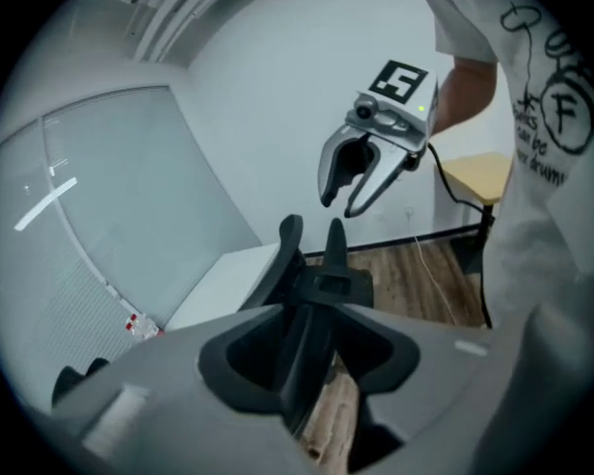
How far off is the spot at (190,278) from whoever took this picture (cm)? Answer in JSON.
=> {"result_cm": 84.7}
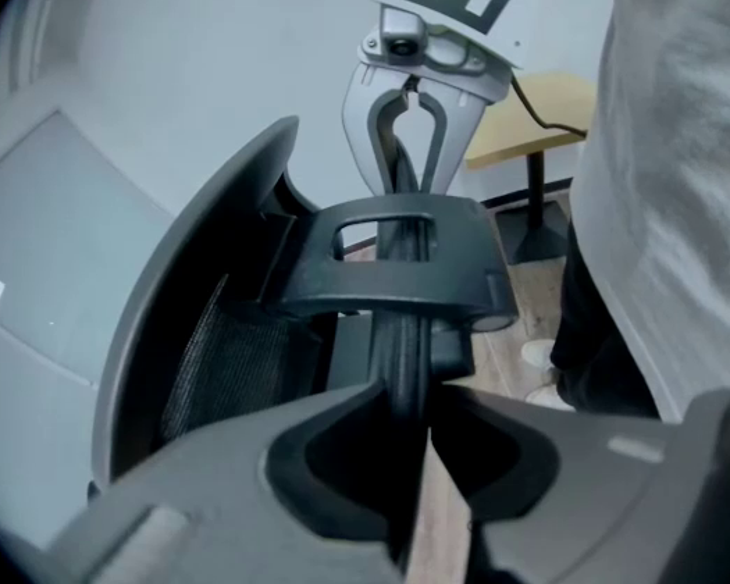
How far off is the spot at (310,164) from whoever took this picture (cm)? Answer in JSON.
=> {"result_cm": 111.5}
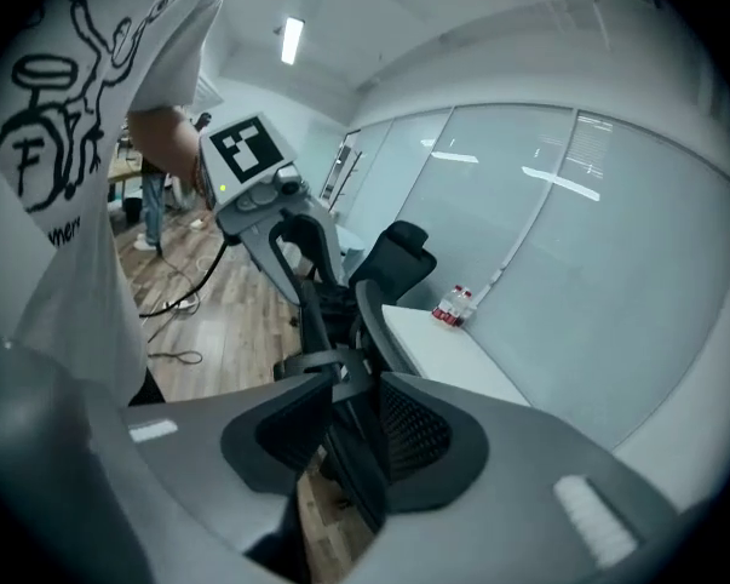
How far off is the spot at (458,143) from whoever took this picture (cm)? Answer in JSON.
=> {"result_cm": 122.8}
